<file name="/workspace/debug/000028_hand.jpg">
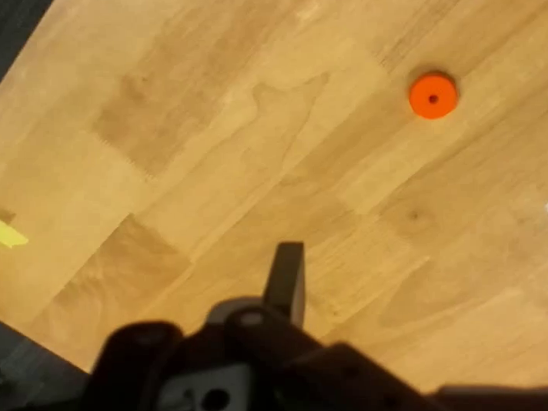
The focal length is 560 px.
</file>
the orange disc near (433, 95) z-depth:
0.43 metres
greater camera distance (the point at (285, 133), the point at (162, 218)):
the point at (162, 218)
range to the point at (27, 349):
1.86 metres
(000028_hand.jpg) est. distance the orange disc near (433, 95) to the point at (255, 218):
0.20 metres
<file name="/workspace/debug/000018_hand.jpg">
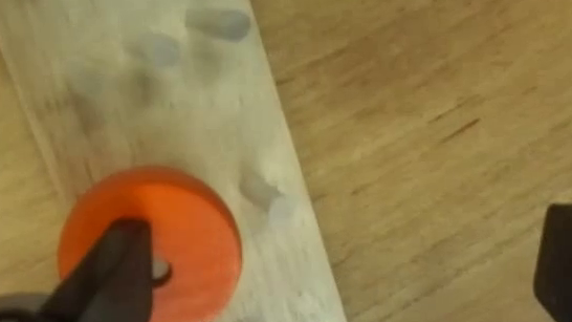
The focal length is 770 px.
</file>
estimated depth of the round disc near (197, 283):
0.16 metres
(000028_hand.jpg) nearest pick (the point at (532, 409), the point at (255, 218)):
the point at (532, 409)
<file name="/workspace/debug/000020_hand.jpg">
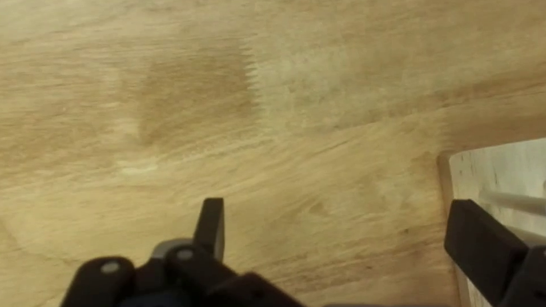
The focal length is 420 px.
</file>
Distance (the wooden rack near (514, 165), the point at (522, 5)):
0.07 metres
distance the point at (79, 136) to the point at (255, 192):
0.09 metres
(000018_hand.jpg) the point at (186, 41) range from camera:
0.17 metres
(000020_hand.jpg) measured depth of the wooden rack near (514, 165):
0.18 metres
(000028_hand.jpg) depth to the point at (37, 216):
0.58 metres
